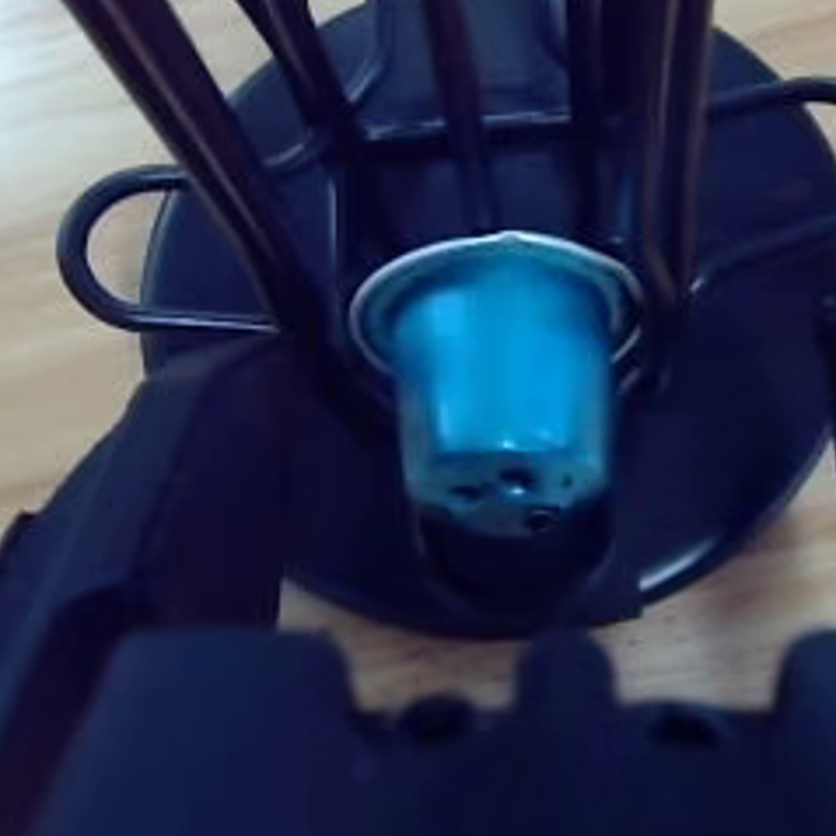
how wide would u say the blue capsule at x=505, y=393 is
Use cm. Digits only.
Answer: 2.7
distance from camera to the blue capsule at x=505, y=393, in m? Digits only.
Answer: 0.117
